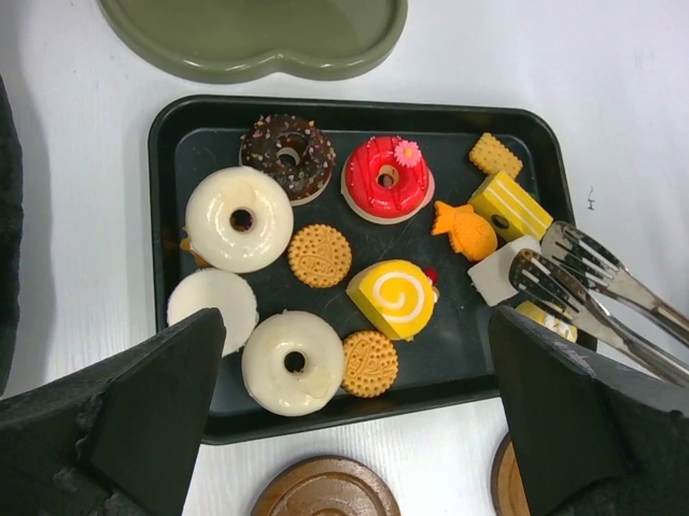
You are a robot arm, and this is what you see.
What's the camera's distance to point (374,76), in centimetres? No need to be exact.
around 40cm
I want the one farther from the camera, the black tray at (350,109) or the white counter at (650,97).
the white counter
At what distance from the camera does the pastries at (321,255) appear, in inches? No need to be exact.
around 14in
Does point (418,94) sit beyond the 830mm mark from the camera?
no
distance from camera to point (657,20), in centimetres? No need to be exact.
around 52cm
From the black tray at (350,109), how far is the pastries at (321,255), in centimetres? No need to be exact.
around 12cm
